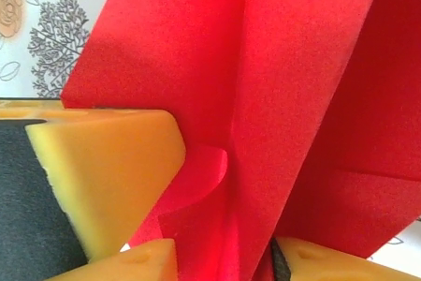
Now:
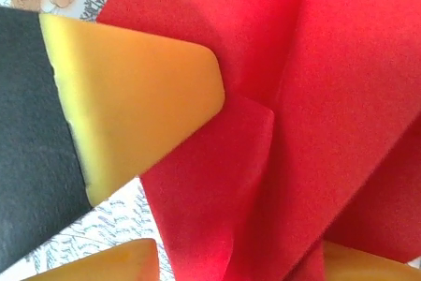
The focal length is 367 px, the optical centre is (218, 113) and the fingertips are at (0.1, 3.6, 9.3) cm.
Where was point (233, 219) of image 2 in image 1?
[203, 245]
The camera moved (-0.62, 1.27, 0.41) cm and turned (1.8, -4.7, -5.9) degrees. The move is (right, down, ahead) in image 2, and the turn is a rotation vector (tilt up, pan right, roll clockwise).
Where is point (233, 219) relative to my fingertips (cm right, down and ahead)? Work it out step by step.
Same point in image 1: (203, 245)
Lens distortion: small
With the camera's turn undone = (203, 245) rotated by (-1.8, 4.7, 5.9) degrees = (219, 257)
Parallax in y = 257 - 219 = 38 px
Pixels from centre = 257 - 113 = 144 px
Depth = (focal length * move down - pixels from centre * move ahead) / parallax = (367 * 1.27 - 144 * 0.41) / 38 = (466.09 - 59.04) / 38 = 407.05 / 38 = 10.7 cm
Right of the camera = (x - centre x) * depth / focal length = (233 - 218) * 10.7 / 367 = 0.4 cm
Down from the camera = (y - centre y) * depth / focal length = (219 - 113) * 10.7 / 367 = 3.1 cm
From the fingertips = (right, down, depth) - fingertips = (0.4, 3.1, 10.7) - (0.1, 3.6, 9.3) = (0.3, -0.5, 1.4) cm
Between the fingers? maybe
